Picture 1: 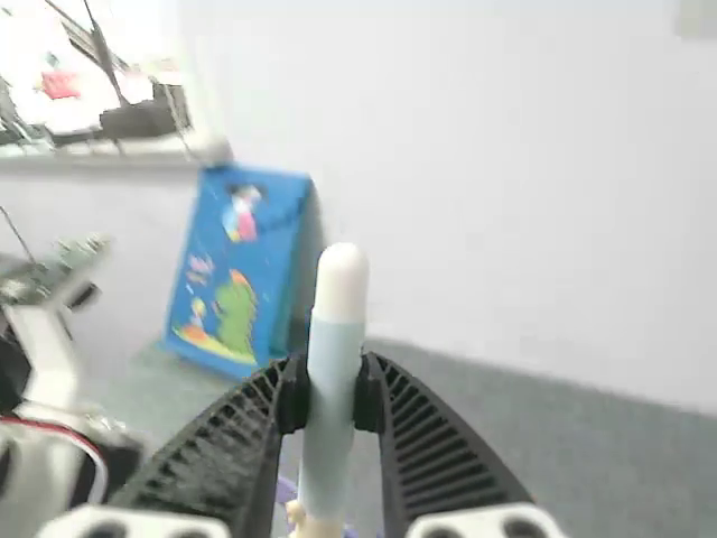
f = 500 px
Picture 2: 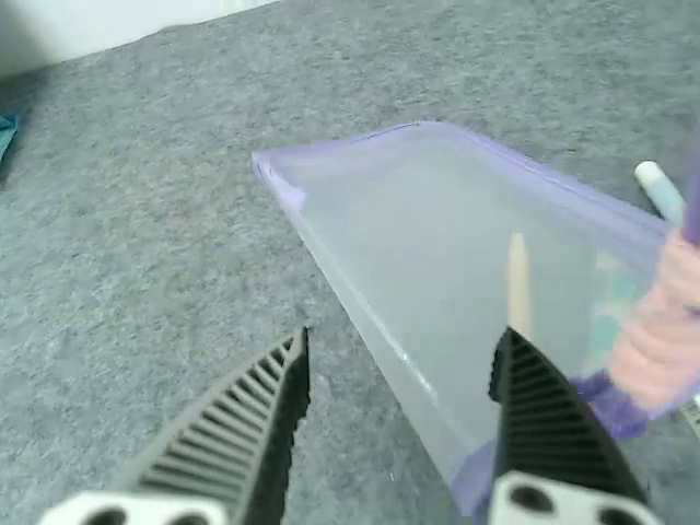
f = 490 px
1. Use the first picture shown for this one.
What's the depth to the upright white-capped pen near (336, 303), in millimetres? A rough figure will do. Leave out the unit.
119
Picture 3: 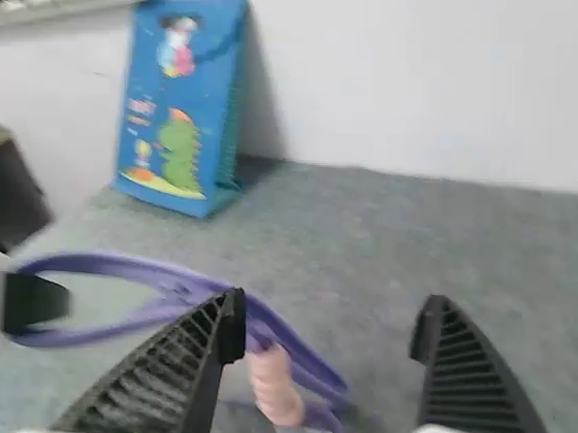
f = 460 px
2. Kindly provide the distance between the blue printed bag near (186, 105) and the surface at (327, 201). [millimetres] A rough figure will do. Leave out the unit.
214
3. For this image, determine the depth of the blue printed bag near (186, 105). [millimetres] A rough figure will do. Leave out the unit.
576
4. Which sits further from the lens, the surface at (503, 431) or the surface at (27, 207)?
surface at (27, 207)
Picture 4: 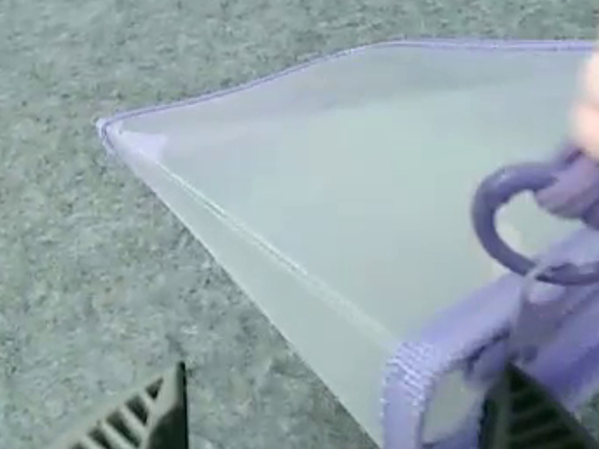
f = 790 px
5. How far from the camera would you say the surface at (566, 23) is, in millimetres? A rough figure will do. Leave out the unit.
341
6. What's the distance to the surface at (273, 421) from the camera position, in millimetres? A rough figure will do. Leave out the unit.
254
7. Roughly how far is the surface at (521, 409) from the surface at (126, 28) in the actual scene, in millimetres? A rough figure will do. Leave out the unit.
312
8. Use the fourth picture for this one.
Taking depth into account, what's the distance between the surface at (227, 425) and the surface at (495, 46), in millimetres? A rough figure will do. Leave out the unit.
193
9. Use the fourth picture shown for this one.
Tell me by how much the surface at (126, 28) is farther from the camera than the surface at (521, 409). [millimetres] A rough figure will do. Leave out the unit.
266
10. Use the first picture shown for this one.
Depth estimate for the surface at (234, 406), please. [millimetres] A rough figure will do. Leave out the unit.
102
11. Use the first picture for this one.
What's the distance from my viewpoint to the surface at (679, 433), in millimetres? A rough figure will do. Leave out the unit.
467
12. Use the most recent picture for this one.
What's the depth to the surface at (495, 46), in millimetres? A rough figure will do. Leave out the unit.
338
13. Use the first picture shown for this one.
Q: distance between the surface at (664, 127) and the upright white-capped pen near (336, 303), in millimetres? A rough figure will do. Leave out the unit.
414
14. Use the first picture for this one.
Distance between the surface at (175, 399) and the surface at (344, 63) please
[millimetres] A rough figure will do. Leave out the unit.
452
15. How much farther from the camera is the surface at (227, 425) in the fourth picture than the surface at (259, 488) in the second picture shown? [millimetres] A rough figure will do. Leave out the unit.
173
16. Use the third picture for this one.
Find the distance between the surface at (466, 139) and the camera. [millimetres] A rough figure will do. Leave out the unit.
484
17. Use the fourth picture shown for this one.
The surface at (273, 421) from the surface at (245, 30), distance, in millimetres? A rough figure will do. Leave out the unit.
190
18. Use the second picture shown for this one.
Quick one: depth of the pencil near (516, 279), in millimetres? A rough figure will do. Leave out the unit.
255
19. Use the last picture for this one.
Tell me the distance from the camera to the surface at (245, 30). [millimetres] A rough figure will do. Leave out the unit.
365
